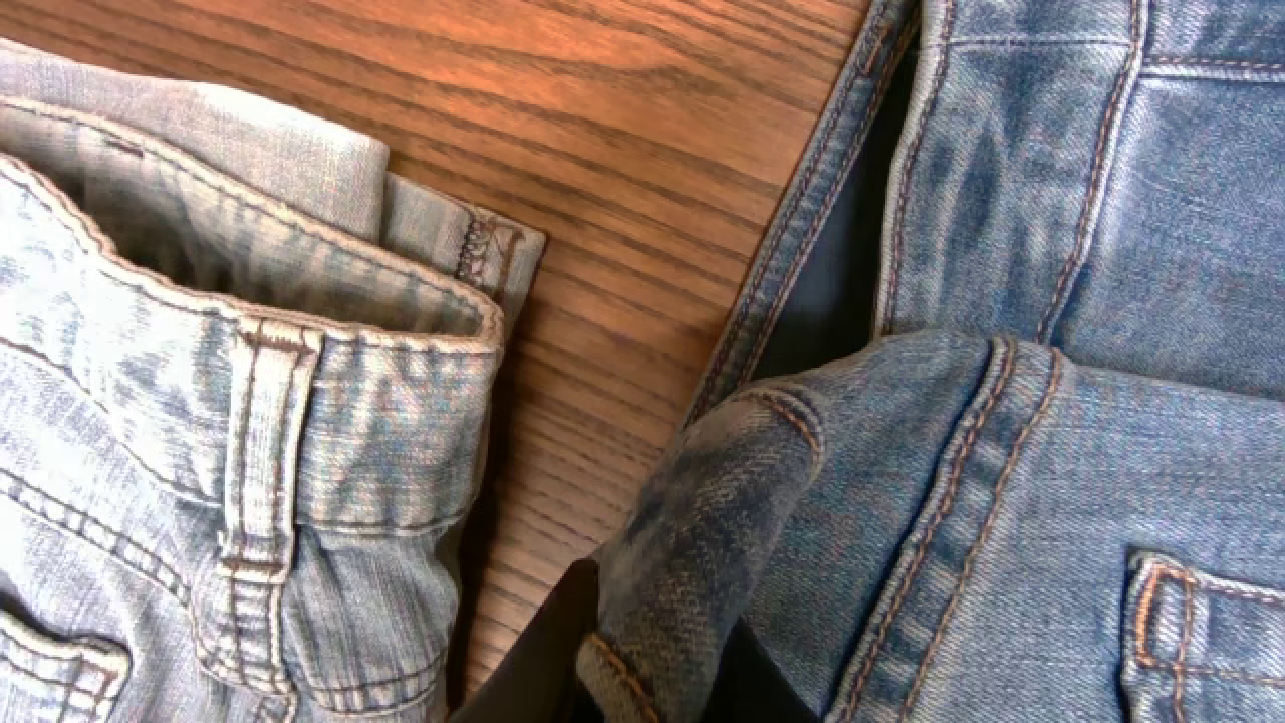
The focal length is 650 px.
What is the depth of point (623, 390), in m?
0.157
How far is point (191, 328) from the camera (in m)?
0.105
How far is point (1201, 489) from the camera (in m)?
0.124
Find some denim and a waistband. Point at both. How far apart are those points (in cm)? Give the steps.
Denim: pixel (251, 352), depth ~ 10.5 cm
Waistband: pixel (382, 358), depth ~ 11.2 cm
Offset across the image ~ 1.9 cm
Depth offset = 11.2 - 10.5 = 0.7 cm
Total distance = sqrt(offset across the image**2 + depth offset**2) = sqrt(1.9**2 + 0.7**2) = 2.0 cm
